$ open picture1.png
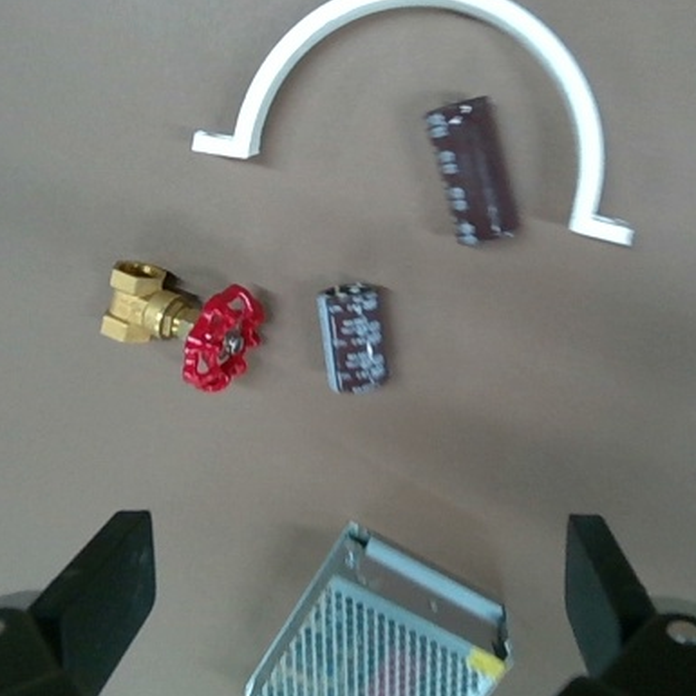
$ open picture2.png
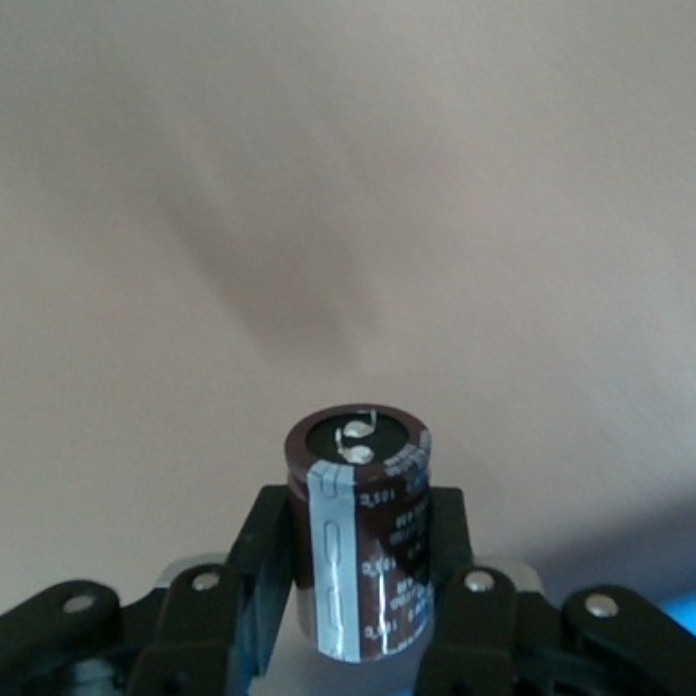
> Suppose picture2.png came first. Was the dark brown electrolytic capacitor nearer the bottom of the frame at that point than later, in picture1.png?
Yes.
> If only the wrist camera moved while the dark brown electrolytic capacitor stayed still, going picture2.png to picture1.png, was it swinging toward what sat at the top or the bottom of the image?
The bottom.
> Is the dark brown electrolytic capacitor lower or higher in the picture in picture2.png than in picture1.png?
Lower.
